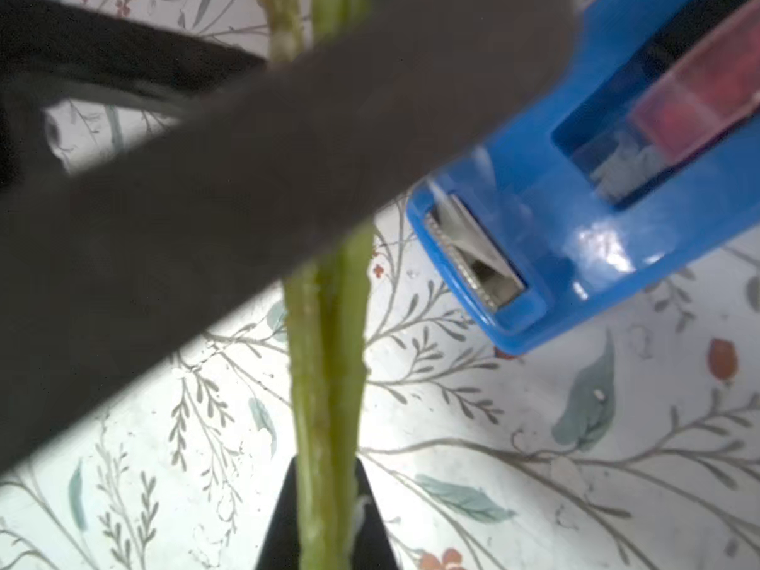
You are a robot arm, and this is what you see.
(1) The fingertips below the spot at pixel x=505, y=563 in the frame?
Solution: no
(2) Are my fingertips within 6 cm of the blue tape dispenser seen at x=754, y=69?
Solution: no
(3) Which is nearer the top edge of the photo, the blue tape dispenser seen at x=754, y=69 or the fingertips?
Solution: the blue tape dispenser seen at x=754, y=69
